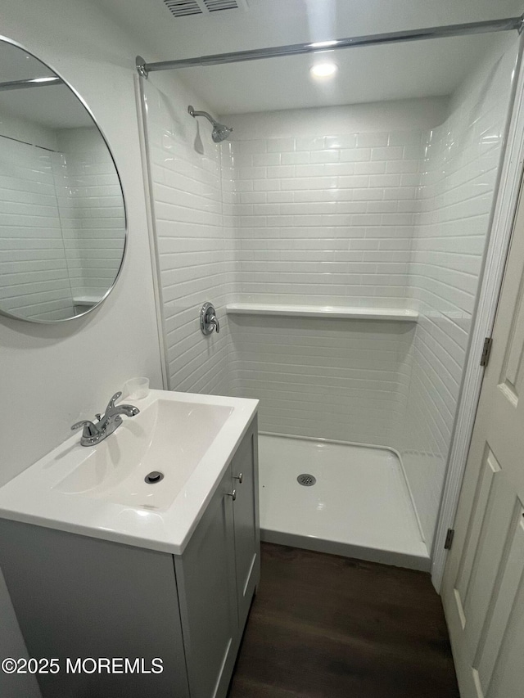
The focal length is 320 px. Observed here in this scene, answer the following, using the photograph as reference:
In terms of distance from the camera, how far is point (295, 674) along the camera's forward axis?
1.18m

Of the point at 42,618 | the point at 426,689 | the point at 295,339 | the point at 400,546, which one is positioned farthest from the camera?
the point at 295,339

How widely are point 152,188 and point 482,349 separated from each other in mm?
1377

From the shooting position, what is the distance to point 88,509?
29.1 inches

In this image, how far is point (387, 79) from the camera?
1.57 m

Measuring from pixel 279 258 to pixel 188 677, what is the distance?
2.03 m

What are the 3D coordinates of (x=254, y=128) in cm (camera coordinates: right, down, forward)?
(-5, -138, 201)

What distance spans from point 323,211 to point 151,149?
1.13 metres

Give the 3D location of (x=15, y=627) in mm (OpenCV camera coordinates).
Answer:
(-683, 773, 895)

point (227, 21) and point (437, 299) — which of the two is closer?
point (227, 21)

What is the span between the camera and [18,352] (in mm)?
840

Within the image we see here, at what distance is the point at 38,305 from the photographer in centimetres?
88

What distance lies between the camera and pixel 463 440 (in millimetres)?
1229

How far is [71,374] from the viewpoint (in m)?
1.01

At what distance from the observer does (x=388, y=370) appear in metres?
2.16

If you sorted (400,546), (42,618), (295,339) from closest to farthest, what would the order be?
1. (42,618)
2. (400,546)
3. (295,339)

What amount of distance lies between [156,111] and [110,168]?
16.8 inches

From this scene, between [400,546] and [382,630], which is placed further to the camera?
[400,546]

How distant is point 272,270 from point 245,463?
4.73 ft

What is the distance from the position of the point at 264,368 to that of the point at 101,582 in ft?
5.72

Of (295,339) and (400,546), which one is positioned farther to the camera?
(295,339)

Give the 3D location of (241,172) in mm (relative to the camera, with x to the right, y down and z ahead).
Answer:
(-136, -1152, 2100)

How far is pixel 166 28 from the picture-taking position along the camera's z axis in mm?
1165
